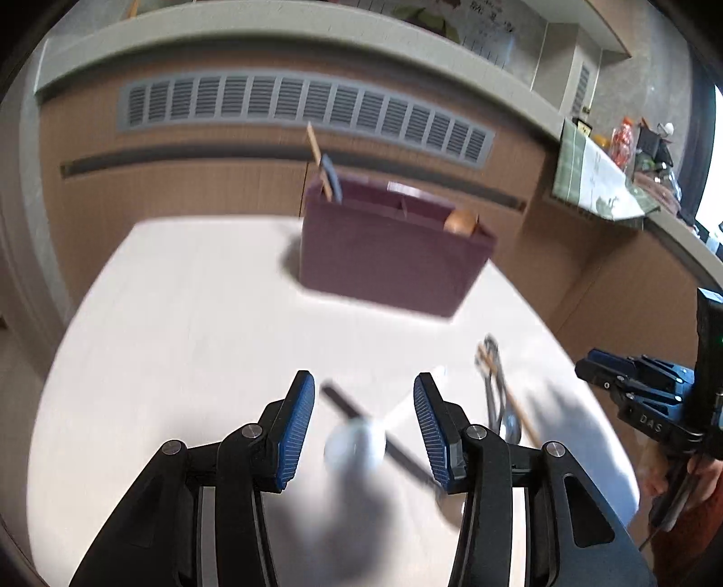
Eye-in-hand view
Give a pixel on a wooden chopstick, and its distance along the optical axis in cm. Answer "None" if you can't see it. (516, 405), 22.9 centimetres
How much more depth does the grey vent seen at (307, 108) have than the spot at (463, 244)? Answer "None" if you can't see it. 5.9 centimetres.
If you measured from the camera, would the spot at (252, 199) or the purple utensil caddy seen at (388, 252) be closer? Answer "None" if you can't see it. The purple utensil caddy seen at (388, 252).
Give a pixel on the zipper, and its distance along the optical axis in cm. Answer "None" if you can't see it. None
